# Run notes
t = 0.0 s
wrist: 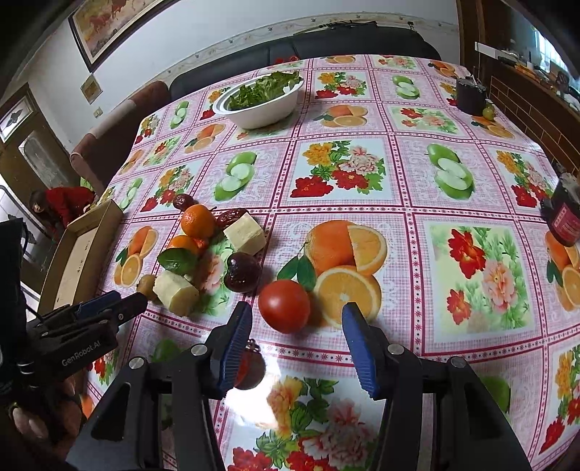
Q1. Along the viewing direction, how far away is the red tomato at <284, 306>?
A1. The camera sees the red tomato at <284, 306> at a depth of 13.1 cm.

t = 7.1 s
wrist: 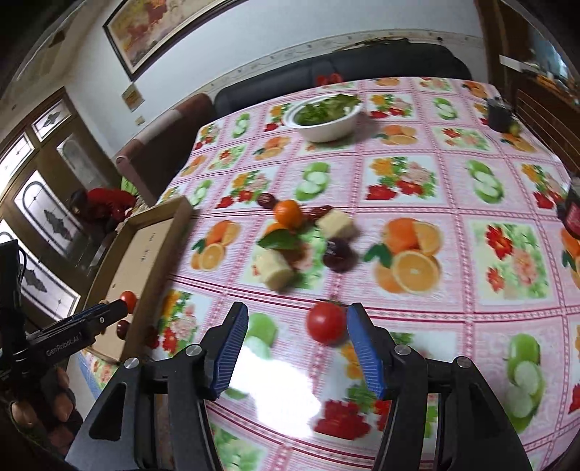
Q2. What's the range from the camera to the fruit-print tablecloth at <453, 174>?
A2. Looking through the camera, the fruit-print tablecloth at <453, 174> is about 23.2 cm away.

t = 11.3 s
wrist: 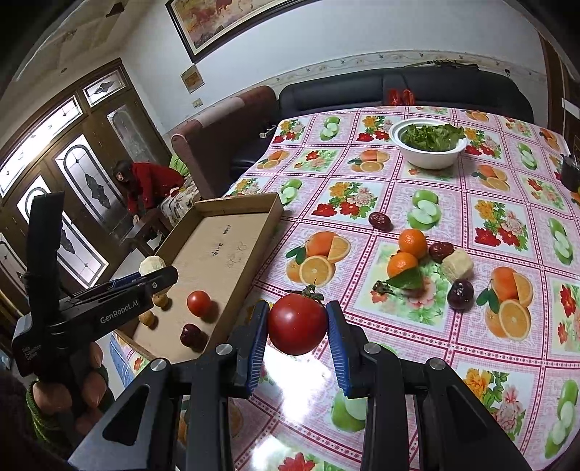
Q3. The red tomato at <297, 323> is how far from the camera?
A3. Relative to the camera, the red tomato at <297, 323> sits at a depth of 10.0 cm.

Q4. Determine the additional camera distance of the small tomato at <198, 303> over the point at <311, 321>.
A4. The distance from the camera to the small tomato at <198, 303> minus the distance to the point at <311, 321> comes out to 15.5 cm.

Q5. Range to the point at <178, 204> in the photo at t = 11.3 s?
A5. The distance between the lens and the point at <178, 204> in the photo at t = 11.3 s is 175.3 cm.

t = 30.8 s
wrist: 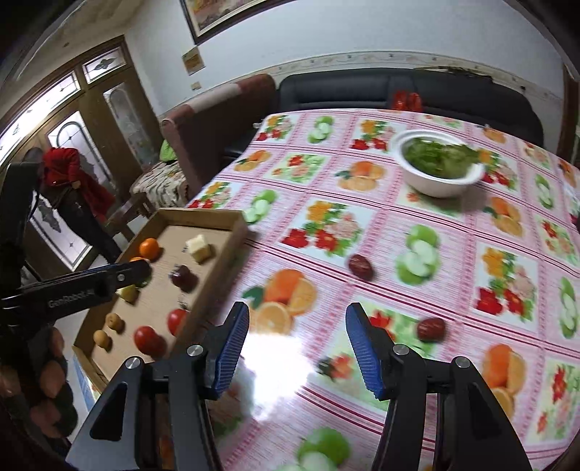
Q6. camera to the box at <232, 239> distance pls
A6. From the lens, the box at <232, 239> is about 27.4 cm away.

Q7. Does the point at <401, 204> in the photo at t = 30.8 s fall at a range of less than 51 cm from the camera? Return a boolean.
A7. true

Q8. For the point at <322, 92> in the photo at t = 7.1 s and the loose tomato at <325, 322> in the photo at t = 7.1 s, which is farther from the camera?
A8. Comparing how far the point at <322, 92> in the photo at t = 7.1 s and the loose tomato at <325, 322> in the photo at t = 7.1 s are from the camera, the farther is the point at <322, 92> in the photo at t = 7.1 s.

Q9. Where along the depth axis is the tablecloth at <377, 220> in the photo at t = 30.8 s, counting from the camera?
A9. Seen from the camera, the tablecloth at <377, 220> in the photo at t = 30.8 s lies at a depth of 27.5 cm.

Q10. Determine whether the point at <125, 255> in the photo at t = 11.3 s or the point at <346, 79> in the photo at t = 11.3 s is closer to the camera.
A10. For the point at <125, 255> in the photo at t = 11.3 s versus the point at <346, 79> in the photo at t = 11.3 s, closer to the camera is the point at <346, 79> in the photo at t = 11.3 s.

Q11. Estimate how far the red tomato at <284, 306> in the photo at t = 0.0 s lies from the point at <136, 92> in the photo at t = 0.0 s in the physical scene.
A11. Between the point at <136, 92> in the photo at t = 0.0 s and the red tomato at <284, 306> in the photo at t = 0.0 s, the distance is 235.3 cm.

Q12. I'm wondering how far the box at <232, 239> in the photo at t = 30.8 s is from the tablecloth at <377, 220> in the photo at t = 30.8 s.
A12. The segment joining the tablecloth at <377, 220> in the photo at t = 30.8 s and the box at <232, 239> in the photo at t = 30.8 s has a length of 18.7 cm.

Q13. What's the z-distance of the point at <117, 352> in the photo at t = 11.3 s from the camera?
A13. In camera coordinates, the point at <117, 352> in the photo at t = 11.3 s has a depth of 26.9 cm.

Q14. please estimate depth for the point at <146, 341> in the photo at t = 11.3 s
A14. The distance from the camera to the point at <146, 341> in the photo at t = 11.3 s is 26.7 cm.

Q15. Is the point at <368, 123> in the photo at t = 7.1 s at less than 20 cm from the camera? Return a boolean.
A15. false

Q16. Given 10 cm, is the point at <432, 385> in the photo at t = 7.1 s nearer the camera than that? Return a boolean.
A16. true

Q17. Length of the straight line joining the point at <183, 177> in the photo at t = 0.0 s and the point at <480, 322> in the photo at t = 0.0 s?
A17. The distance of the point at <183, 177> in the photo at t = 0.0 s from the point at <480, 322> in the photo at t = 0.0 s is about 38.5 cm.

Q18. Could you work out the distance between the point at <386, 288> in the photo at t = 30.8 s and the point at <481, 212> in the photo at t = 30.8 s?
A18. The point at <386, 288> in the photo at t = 30.8 s and the point at <481, 212> in the photo at t = 30.8 s sit about 20.0 cm from each other.

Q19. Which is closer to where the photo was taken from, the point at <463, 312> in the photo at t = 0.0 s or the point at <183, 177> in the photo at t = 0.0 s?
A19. Measured from the camera, the closer of the point at <463, 312> in the photo at t = 0.0 s and the point at <183, 177> in the photo at t = 0.0 s is the point at <463, 312> in the photo at t = 0.0 s.

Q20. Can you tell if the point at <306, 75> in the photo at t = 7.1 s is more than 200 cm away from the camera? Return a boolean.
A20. false

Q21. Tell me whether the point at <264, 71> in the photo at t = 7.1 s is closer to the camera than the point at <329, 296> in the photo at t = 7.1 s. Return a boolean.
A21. false

